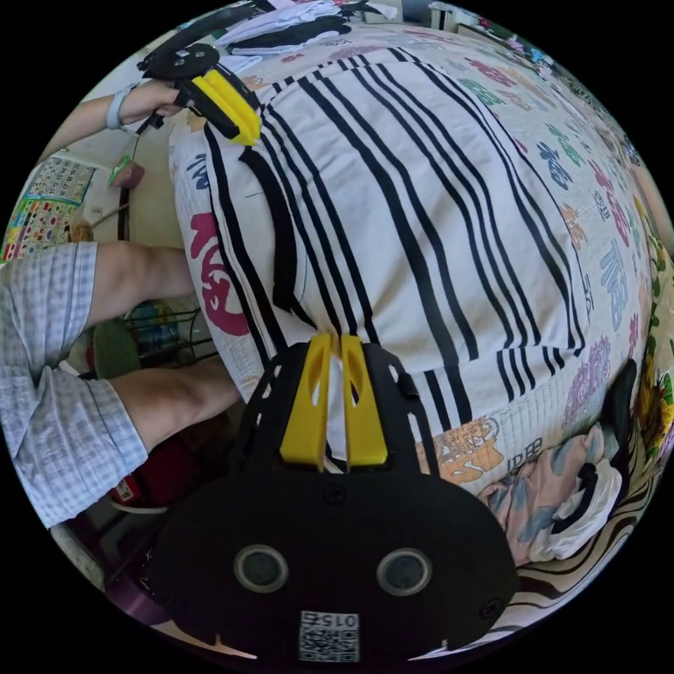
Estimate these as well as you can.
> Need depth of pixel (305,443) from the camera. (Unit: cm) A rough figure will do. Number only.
6
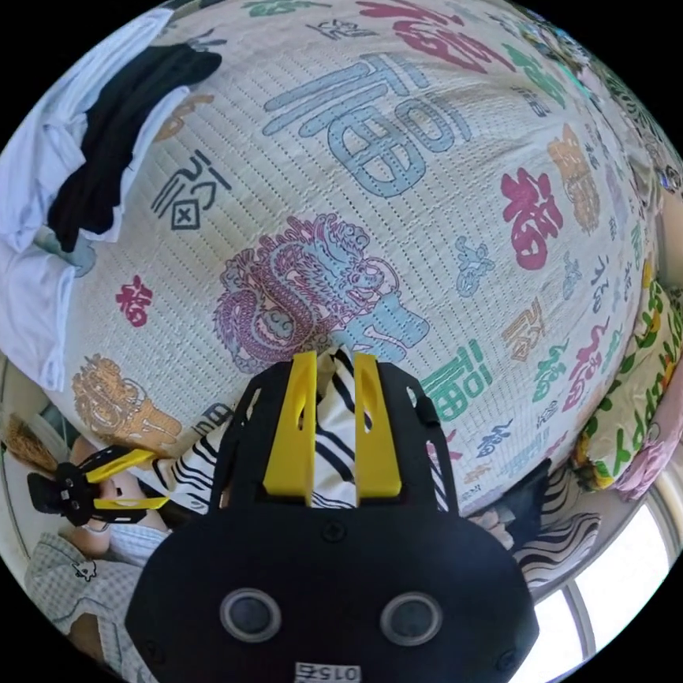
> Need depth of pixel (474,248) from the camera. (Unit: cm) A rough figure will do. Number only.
15
